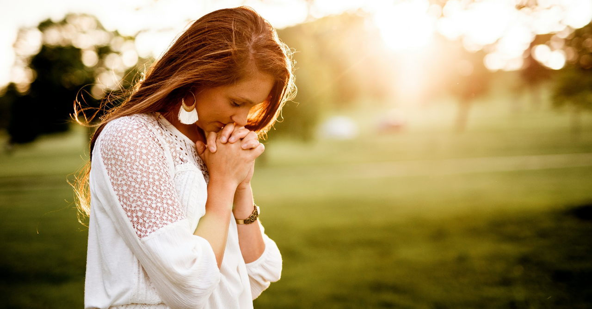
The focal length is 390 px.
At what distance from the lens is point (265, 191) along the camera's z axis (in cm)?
1507

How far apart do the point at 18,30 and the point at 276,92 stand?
108ft

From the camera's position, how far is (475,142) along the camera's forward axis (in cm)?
3362

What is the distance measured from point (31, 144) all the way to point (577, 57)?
38.6 metres

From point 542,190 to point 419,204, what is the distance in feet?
16.7

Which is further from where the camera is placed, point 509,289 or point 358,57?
point 358,57

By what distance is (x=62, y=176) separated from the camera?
2242 centimetres

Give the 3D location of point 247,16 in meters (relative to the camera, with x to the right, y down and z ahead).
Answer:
(-0.23, -0.66, 1.84)

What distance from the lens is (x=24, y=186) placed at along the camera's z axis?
18.2 metres

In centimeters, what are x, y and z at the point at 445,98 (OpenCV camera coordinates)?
(2088, -787, 5425)

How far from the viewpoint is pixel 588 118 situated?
43.2 meters

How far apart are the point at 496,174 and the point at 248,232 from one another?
18.6 metres

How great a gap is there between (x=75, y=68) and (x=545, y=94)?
55281 mm

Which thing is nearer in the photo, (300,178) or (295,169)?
(300,178)

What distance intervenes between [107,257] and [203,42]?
95 centimetres

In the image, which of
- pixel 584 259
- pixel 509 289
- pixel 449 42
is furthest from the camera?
pixel 449 42

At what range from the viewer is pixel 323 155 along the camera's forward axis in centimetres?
3189

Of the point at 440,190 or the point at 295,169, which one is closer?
the point at 440,190

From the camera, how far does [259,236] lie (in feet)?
6.79

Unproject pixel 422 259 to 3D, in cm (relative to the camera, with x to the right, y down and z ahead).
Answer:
(212, 177, 651)

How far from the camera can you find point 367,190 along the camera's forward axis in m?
14.6

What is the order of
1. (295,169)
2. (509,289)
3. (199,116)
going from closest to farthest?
(199,116) → (509,289) → (295,169)

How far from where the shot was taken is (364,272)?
6031mm
